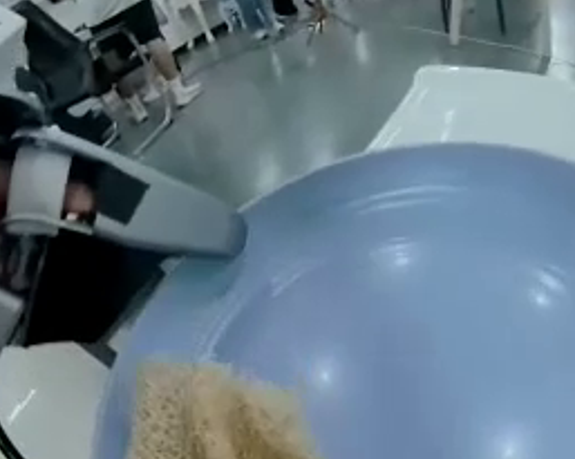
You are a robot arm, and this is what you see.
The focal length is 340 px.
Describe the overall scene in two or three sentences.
A shiny blue rounded surface, like a bowl or basin, fills most of the view, with a tan porous sponge-like item at the bottom and a grey gripper finger reaching in from the left. Behind it are white surfaces and a glossy grey floor. A chair and the legs of some people are visible at the top.
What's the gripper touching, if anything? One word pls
Bowl
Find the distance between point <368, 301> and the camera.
About 0.157 m
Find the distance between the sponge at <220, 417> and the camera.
About 0.096 m
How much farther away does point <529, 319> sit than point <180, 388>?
About 0.029 m
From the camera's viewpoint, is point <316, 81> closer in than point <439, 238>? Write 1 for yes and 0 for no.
0
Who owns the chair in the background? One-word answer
Unknown
